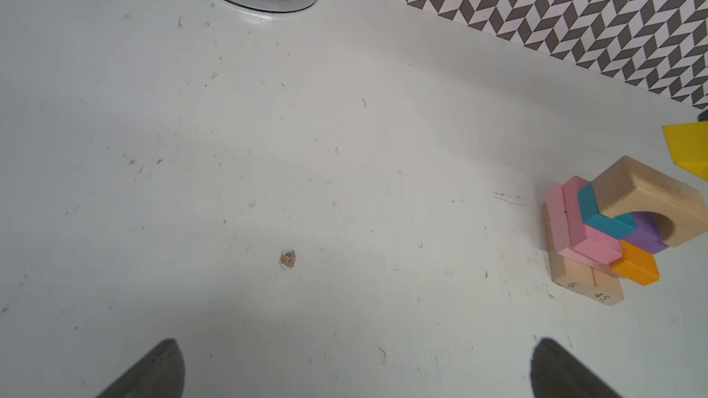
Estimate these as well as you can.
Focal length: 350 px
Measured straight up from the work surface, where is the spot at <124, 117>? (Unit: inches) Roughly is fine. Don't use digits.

zero inches

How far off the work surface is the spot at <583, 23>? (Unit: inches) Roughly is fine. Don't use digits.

two inches

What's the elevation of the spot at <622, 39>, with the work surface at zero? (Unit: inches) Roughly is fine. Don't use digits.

two inches

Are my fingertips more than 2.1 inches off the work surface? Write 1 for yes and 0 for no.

1

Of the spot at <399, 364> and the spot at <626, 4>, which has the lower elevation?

the spot at <399, 364>

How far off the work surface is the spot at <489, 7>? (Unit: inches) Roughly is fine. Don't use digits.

one inch

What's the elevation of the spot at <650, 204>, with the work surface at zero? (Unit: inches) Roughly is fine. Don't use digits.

three inches

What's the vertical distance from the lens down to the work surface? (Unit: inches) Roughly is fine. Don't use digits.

eight inches

